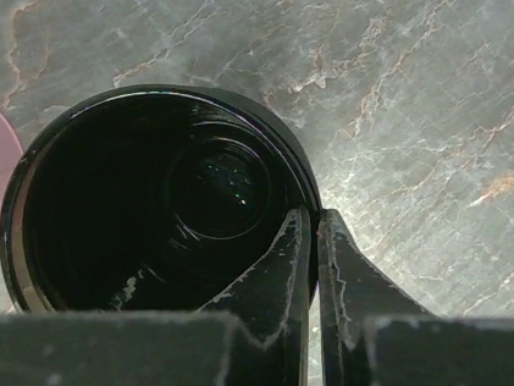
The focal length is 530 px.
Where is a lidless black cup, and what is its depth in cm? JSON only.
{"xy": [162, 176], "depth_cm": 19.9}
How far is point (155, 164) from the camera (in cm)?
19.5
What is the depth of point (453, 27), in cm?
29.5
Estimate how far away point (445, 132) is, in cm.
30.3
